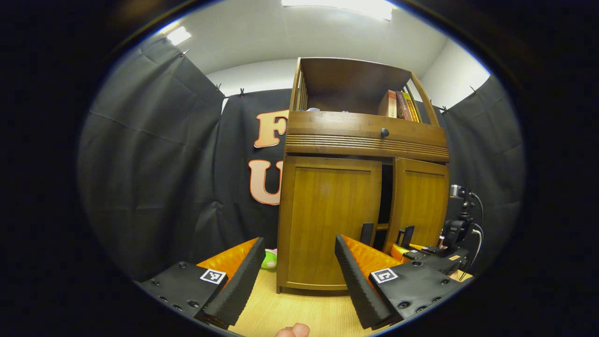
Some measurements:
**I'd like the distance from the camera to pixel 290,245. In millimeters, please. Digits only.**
403

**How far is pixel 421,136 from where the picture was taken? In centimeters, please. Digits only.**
36.8

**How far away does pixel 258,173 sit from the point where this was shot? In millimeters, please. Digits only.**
958

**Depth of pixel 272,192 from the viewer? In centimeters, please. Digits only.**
92.0

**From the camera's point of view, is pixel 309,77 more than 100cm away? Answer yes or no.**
no

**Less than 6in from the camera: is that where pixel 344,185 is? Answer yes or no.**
no

